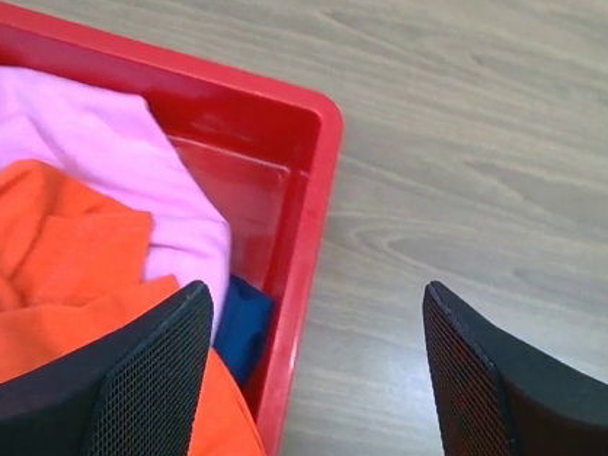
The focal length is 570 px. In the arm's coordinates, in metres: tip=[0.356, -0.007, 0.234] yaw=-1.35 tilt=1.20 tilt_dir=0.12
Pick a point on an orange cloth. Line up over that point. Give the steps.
Orange cloth: pixel (3, 274)
Spot straight below the gripper: (256, 352)
Gap right in the image ≈ -0.115 m
Gap up in the image ≈ 0.028 m
Image right, in the arm's axes = (cos(yaw), sin(yaw)) = (cos(-1.35), sin(-1.35)) = (0.219, -0.976)
Image up, in the arm's axes = (-sin(yaw), cos(yaw)) = (0.976, 0.219)
Move = gap right * image right + gap up * image up = -0.115 * (0.219, -0.976) + 0.028 * (0.976, 0.219) = (0.002, 0.118) m
New position = tip + move = (0.356, -0.007) + (0.002, 0.118) = (0.358, 0.111) m
Length of the move = sqrt(0.002^2 + 0.118^2) = 0.118 m
Already lined up (within 0.02 m)? 0.118 >= 0.02, so no
